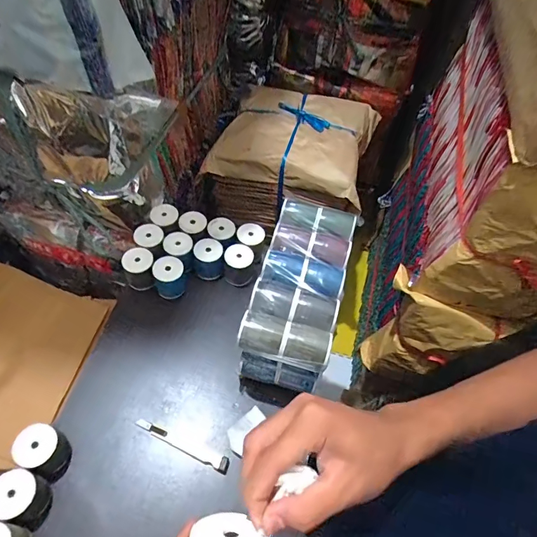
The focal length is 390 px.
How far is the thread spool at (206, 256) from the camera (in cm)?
77.1
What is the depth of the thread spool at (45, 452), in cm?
56.2
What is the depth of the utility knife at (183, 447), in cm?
61.3
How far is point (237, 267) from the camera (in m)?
0.741
